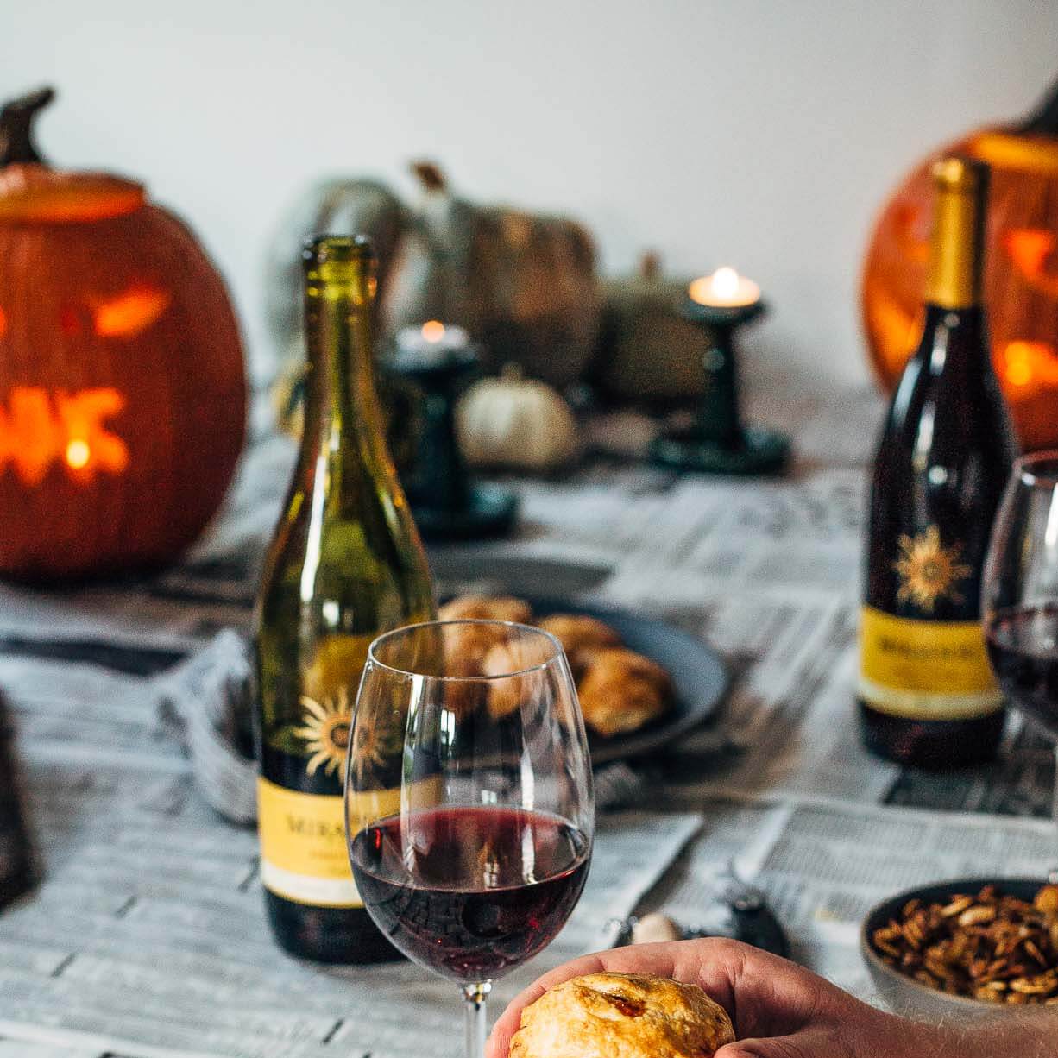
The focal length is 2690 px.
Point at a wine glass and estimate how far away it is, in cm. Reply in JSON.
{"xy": [471, 872], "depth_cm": 91.6}
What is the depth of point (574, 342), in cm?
198.8
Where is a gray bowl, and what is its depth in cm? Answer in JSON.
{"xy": [1019, 886], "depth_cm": 108.1}
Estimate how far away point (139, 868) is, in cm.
121.7
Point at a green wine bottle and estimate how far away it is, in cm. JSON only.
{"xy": [327, 614], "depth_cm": 114.5}
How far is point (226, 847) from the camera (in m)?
1.241
